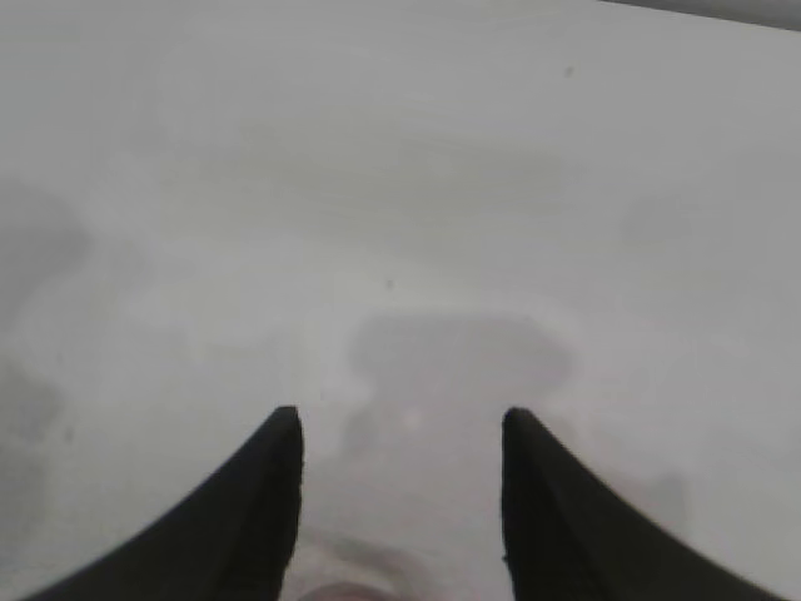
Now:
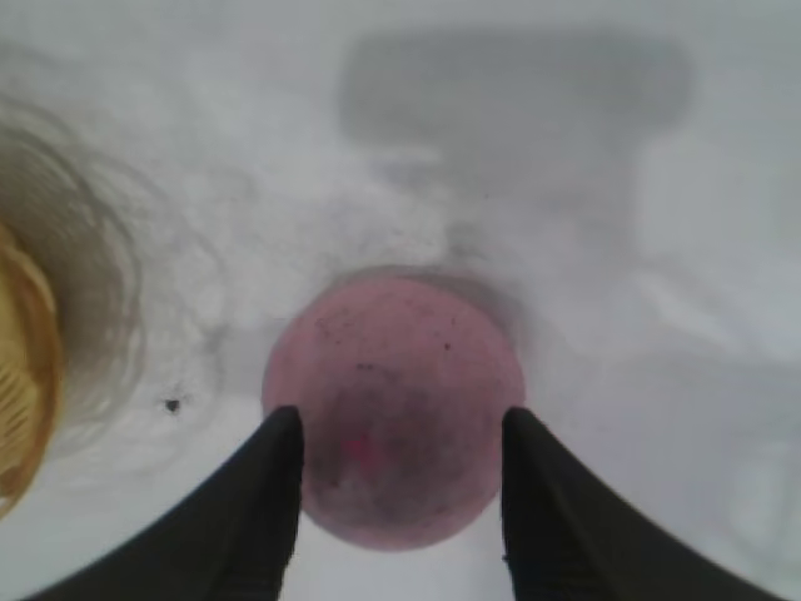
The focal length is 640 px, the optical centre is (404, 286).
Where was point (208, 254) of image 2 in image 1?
hidden
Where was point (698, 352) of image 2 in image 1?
out of view
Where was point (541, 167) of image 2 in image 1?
[440, 510]
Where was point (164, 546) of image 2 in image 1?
on the gripper
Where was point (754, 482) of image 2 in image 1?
out of view
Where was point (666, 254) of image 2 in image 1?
hidden
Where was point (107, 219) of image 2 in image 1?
hidden
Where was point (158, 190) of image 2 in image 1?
hidden
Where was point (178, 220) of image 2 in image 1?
hidden
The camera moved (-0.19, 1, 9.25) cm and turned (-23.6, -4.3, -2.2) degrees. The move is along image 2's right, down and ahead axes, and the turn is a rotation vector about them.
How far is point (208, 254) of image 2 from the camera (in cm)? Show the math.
Same point in image 1: hidden, so can't triangulate
Depth by eye ≈ 16.8 cm
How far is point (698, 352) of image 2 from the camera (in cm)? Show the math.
Same point in image 1: out of view, so can't triangulate
Depth by eye ≈ 14.9 cm
